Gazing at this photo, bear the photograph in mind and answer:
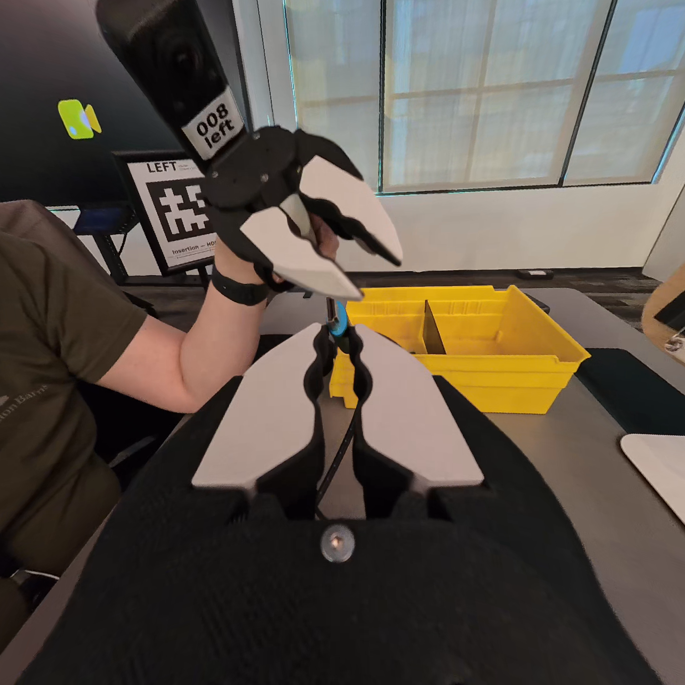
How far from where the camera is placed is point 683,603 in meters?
0.22

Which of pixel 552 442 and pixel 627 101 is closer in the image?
pixel 552 442

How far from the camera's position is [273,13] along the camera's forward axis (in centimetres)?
209.1

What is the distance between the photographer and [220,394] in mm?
88

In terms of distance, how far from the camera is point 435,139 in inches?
95.04

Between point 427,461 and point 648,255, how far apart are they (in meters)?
3.89

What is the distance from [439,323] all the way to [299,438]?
49.6 cm

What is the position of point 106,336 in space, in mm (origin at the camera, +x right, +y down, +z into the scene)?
(-291, -7, 354)

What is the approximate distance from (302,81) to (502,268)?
239.5 centimetres

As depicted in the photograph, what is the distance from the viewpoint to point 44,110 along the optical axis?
1.22 metres

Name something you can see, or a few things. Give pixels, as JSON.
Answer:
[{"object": "black braided cable", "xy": [339, 459]}]

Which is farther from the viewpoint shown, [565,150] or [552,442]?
[565,150]

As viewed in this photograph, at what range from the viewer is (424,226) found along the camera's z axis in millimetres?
2706

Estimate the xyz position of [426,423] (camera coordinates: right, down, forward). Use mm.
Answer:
(23, 22, 78)

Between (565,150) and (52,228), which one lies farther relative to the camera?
(565,150)

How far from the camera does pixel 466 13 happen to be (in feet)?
6.65

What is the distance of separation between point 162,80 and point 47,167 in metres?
1.89

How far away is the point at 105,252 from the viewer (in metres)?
1.65
